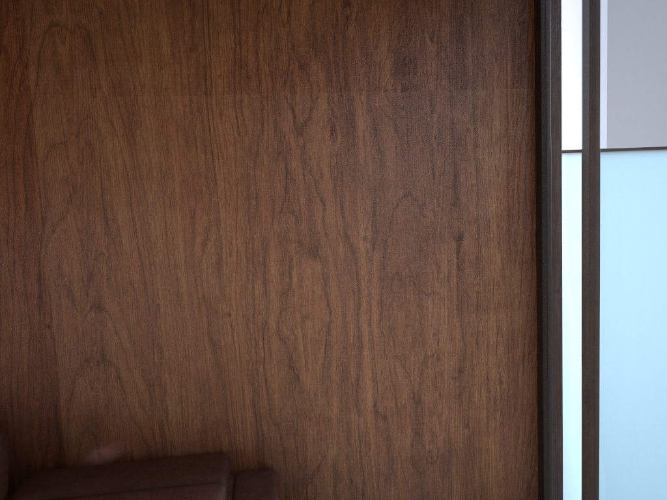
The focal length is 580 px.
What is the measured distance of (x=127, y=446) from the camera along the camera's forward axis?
6.43ft

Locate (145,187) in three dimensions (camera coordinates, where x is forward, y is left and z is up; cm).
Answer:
(189, 65, 22)

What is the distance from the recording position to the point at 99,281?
6.22ft

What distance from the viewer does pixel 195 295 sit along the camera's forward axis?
194cm

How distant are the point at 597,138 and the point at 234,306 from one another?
126cm

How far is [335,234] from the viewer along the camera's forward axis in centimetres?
198

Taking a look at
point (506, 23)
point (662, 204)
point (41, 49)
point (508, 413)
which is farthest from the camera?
point (508, 413)

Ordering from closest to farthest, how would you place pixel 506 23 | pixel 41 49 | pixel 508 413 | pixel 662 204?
pixel 662 204 < pixel 41 49 < pixel 506 23 < pixel 508 413

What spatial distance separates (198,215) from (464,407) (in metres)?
1.17

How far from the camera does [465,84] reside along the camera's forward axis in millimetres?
1995

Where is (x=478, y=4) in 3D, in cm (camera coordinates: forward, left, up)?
(197, -46, 85)

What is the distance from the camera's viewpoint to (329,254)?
1.99 m

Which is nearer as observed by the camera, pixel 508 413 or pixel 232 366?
pixel 232 366

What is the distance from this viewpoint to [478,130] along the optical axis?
2.02m

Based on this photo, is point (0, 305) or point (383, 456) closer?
point (0, 305)

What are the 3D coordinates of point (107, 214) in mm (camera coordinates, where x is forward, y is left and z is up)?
(1879, 767, 126)

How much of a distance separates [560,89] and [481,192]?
42cm

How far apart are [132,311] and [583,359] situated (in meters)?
1.48

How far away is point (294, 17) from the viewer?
1898 millimetres

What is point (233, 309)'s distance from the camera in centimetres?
196

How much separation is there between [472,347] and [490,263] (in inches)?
12.2

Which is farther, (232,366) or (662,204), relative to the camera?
(232,366)

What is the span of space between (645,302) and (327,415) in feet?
3.58
